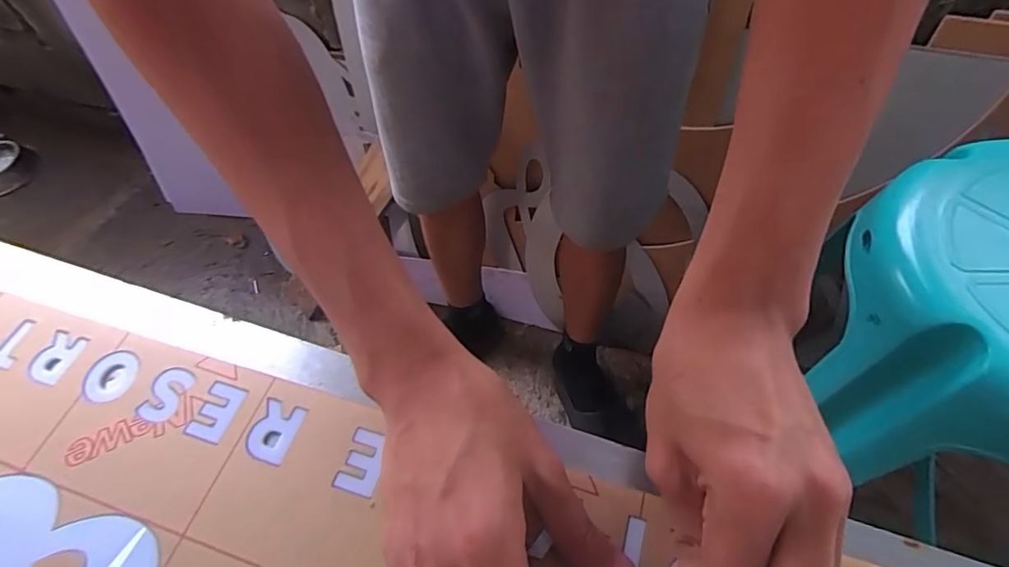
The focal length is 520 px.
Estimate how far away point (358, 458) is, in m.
0.251
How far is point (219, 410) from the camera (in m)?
0.267
